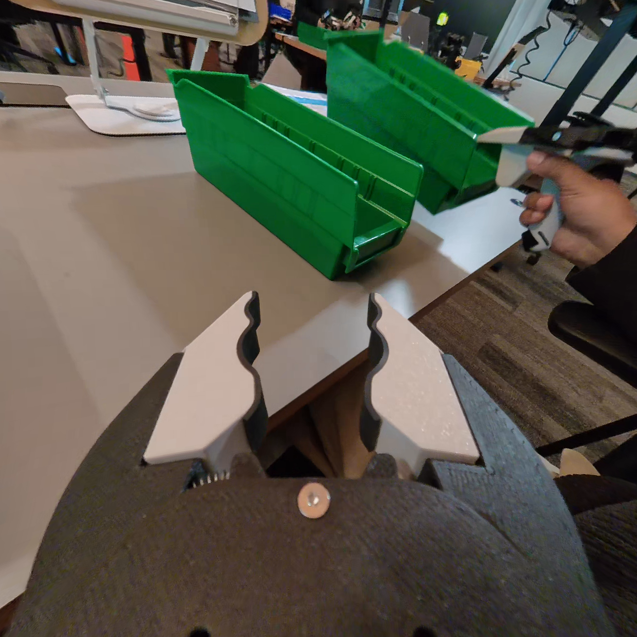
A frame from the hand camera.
Q: Could you estimate how far point 101,5 is from the camera, in cm? A rough figure will do. Don't use digits.
A: thirty centimetres
Q: What distance separates point 477,423 from point 591,92, in cm? A rough figure will do. Don't use digits.
A: seven hundred sixty-one centimetres
Q: what's the real distance point 298,173 to point 244,312
Use cm. A rough figure will do. Don't use digits.
A: seventeen centimetres
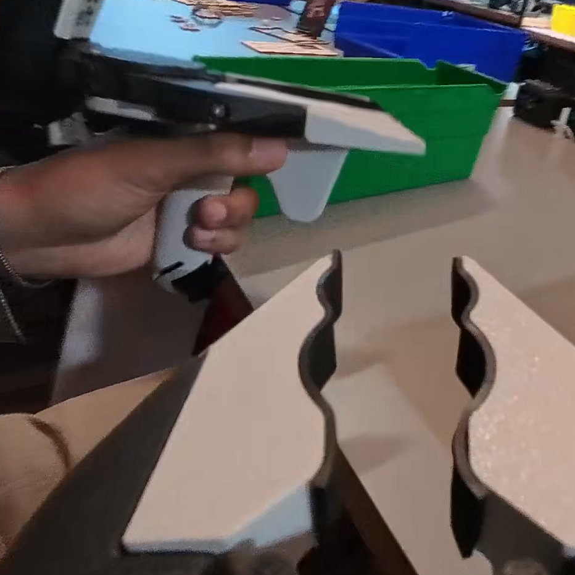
Q: Could you estimate how far point 16,63 is from the camera, in cm? A rough figure will do. Don't use digits.
A: twenty-four centimetres
Q: What distance separates point 16,63 from point 329,460, in cm? A rough figure will do. Don't use digits.
A: twenty-three centimetres
Q: what's the real distance point 518,482 to point 214,232
Use cm. A rough figure will do. Don't use digits.
A: twenty-three centimetres
